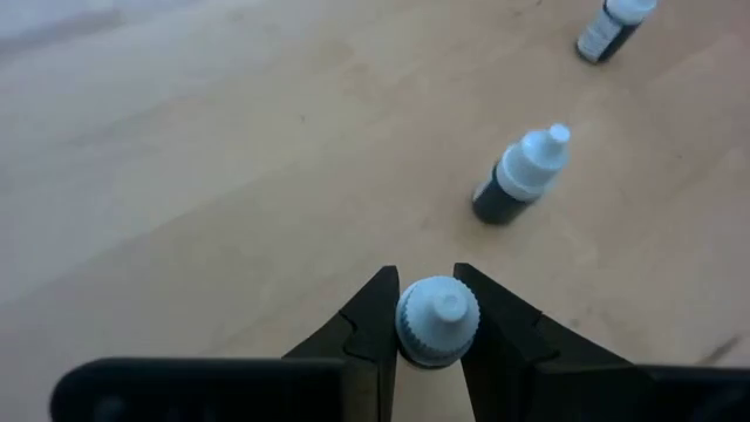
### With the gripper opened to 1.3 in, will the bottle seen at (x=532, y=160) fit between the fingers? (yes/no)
yes

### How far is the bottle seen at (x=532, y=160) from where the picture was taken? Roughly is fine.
approx. 0.11 m

